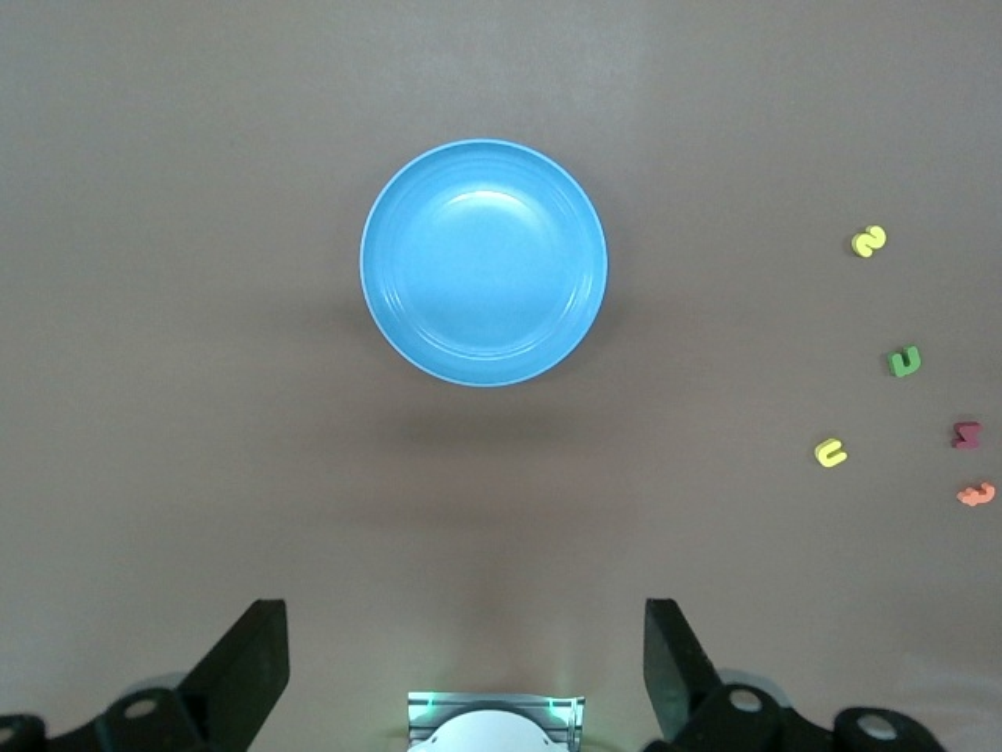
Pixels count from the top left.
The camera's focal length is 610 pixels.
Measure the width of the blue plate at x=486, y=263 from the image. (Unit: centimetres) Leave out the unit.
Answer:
19.8
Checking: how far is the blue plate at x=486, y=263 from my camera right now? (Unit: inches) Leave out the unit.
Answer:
19.8
